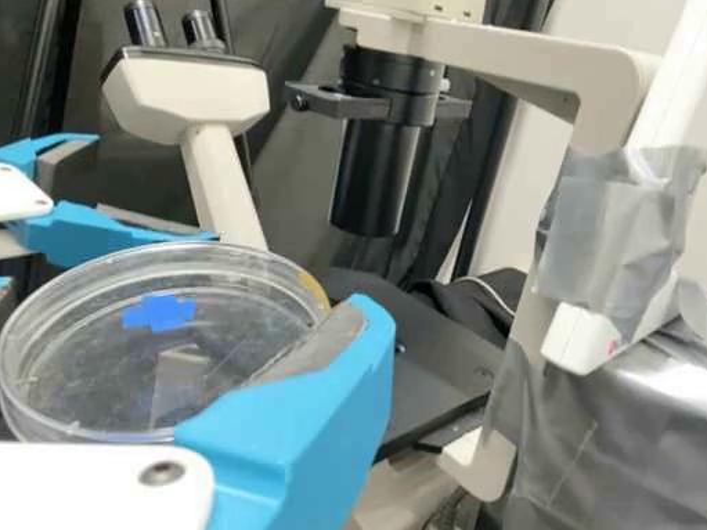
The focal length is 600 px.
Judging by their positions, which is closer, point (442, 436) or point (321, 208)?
point (442, 436)

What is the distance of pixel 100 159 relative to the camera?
92.0 centimetres

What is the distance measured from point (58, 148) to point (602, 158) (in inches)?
15.00

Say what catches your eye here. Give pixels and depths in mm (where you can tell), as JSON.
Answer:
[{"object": "clear dish", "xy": [90, 385]}, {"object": "microscope", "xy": [193, 93], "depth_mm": 495}]

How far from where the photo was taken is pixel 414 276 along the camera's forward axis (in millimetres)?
1341

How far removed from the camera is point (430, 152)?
119.4 centimetres

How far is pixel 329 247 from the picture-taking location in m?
1.29

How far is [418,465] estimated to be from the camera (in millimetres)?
359

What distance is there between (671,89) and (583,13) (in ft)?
2.96

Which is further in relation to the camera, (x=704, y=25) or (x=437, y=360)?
(x=437, y=360)

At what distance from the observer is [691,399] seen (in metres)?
0.23

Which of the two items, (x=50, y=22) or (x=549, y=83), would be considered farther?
(x=50, y=22)

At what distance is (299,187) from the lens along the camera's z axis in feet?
3.79

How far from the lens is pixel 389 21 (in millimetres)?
310

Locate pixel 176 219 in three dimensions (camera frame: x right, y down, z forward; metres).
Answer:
(-0.311, -0.081, 1.061)

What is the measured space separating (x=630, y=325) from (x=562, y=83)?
0.344 feet

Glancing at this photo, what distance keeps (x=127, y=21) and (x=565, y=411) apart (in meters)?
0.46

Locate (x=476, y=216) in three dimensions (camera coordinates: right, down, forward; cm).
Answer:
(25.0, -9.9, 122.0)
